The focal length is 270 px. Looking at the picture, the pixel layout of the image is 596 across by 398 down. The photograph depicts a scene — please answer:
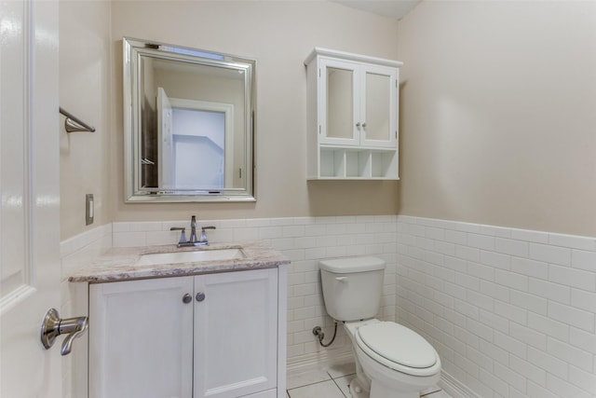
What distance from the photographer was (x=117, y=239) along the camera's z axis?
150 cm

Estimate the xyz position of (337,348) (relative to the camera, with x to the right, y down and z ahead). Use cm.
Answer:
(28, 106, 195)

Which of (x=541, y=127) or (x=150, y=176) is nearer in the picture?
(x=541, y=127)

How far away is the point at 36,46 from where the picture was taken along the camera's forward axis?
1.57 ft

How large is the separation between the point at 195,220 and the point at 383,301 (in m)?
1.49

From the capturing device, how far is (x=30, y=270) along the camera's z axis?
1.51ft

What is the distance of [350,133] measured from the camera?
1811 mm

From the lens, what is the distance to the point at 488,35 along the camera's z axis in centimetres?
146

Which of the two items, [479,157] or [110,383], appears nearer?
[110,383]

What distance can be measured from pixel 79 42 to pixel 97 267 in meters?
0.91

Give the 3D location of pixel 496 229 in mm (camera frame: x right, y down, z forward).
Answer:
(1031, 159, 1421)

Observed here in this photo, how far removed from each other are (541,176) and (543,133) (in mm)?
193

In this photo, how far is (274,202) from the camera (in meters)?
1.80

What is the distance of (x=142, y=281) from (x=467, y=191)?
1715 millimetres

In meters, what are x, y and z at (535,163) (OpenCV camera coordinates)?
(1.10, -0.16, 1.26)

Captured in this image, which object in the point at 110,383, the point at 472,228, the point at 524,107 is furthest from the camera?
the point at 472,228

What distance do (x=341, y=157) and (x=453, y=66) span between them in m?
0.85

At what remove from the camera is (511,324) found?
4.41ft

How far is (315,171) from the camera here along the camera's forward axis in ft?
5.77

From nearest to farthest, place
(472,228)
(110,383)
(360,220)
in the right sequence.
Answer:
(110,383) < (472,228) < (360,220)

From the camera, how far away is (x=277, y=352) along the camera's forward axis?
51.4 inches

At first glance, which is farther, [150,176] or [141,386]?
[150,176]

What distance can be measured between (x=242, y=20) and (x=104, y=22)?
75 centimetres
